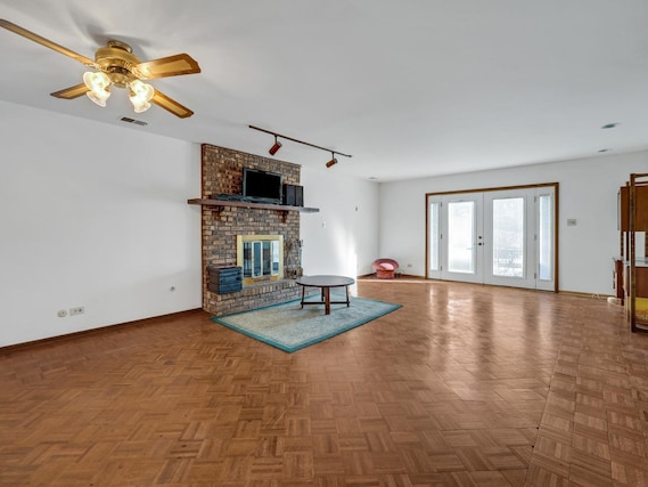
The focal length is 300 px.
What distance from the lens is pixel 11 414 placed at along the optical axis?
2.05m

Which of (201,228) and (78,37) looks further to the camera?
(201,228)

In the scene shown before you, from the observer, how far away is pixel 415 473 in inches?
62.0

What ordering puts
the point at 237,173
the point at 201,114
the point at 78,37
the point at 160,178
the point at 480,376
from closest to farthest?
1. the point at 78,37
2. the point at 480,376
3. the point at 201,114
4. the point at 160,178
5. the point at 237,173

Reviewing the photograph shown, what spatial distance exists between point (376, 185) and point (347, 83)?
5.92m

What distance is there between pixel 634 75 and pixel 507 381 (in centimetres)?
286

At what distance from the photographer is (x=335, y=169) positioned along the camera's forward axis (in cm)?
670

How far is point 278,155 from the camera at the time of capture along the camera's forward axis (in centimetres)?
538

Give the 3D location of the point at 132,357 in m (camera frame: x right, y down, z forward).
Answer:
(-1.90, 1.13, 2.98)

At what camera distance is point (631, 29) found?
209cm

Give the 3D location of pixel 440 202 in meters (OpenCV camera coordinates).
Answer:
(2.83, -1.00, 7.55)

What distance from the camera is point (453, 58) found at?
2386 mm

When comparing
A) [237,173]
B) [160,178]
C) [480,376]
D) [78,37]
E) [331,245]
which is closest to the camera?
[78,37]

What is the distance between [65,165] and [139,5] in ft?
8.50

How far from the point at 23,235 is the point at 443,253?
753 cm

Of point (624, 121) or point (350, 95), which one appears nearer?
point (350, 95)

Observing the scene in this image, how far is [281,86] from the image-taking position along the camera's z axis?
9.15ft

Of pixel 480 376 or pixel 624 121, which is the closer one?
pixel 480 376

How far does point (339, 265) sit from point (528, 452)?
18.6ft

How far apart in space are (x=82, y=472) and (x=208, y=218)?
3.50 m

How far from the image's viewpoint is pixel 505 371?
8.99 ft

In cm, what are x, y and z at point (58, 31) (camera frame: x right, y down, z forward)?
(-177, -141, 198)

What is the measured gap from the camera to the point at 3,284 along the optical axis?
3073mm
